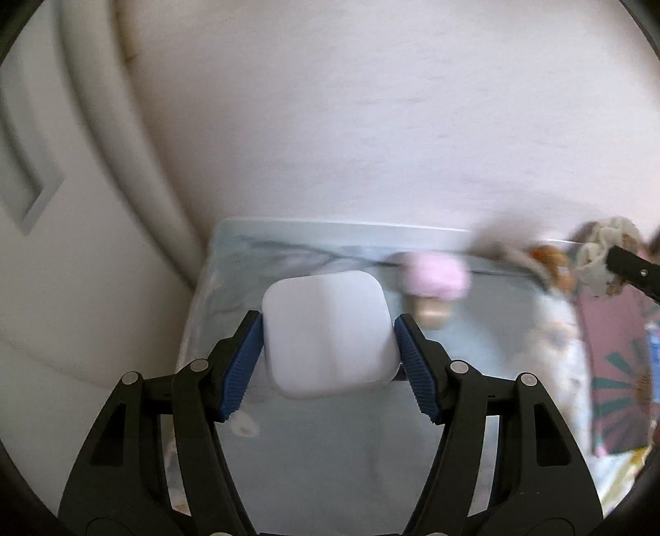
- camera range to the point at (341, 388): 10 cm
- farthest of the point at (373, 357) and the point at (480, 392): The point at (373, 357)
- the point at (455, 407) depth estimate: 6 cm
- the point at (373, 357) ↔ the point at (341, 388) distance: 2 cm
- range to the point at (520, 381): 7 cm
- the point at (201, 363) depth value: 8 cm
